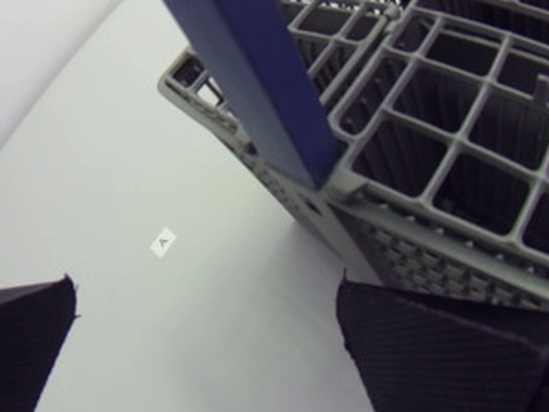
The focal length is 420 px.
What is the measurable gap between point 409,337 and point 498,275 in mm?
26

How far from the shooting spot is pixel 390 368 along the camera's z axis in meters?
0.08

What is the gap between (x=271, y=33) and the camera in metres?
0.07

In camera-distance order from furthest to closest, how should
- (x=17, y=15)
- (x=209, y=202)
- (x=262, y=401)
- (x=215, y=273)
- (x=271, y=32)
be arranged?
(x=17, y=15), (x=209, y=202), (x=215, y=273), (x=262, y=401), (x=271, y=32)

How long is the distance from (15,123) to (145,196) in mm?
347

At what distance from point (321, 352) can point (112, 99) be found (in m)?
0.33

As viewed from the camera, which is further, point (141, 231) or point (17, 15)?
point (17, 15)

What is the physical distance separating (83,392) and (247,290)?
0.450 ft

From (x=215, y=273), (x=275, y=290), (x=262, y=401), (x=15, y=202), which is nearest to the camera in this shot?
(x=262, y=401)

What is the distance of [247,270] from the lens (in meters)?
0.23

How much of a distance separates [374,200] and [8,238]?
39.8 centimetres

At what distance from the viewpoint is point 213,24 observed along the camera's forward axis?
69 mm

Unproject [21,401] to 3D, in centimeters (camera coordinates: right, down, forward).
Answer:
(-4.9, 4.1, 6.6)

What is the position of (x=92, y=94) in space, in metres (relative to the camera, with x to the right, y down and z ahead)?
(-0.200, -0.124, 0.416)

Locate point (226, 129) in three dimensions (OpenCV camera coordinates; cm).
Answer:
(-1.5, -2.4, 12.8)

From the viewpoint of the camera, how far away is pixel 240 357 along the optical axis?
0.689 feet

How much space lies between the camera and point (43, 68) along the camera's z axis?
49.3 centimetres

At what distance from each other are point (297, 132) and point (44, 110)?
0.48m

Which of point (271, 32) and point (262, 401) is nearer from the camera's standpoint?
point (271, 32)

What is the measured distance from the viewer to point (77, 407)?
234 mm

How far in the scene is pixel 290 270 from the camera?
8.78 inches

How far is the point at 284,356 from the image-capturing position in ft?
0.66

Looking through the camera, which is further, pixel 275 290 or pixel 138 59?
pixel 138 59
